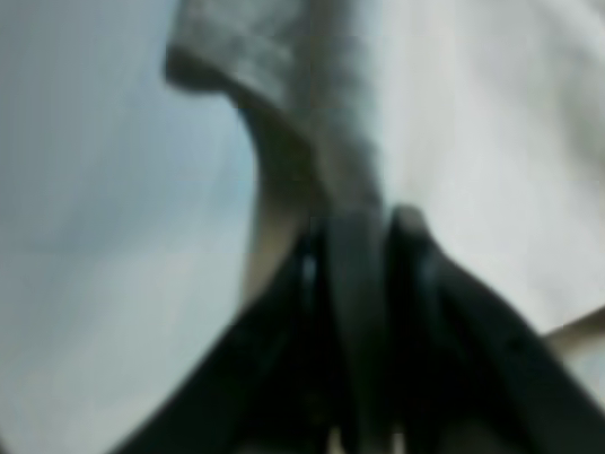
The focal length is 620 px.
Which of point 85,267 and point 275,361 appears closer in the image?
point 275,361

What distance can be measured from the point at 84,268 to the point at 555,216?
138 mm

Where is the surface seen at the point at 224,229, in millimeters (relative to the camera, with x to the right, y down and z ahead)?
(-23, 1, 190)

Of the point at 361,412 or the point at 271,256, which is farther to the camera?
the point at 271,256

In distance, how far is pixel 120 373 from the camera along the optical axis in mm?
177

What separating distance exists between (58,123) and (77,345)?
0.211ft

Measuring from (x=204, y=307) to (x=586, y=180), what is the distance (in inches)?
4.81

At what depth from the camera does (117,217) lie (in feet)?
0.62

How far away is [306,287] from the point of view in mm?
99

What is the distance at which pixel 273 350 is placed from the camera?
3.29 inches

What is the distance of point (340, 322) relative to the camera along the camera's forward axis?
3.77 inches

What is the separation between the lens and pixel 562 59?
0.19 metres

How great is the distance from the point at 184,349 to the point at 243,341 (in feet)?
0.33

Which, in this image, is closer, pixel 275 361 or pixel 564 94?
pixel 275 361

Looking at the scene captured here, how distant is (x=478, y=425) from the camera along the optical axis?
76 millimetres

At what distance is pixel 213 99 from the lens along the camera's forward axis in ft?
0.66

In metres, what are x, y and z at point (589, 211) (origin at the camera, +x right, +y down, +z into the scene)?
(0.089, -0.005, 0.183)

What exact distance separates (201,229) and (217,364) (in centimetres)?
11.1

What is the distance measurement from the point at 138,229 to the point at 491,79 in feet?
0.38

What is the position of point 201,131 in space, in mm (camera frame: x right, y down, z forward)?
(-29, -28, 197)

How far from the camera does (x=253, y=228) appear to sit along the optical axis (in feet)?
0.63
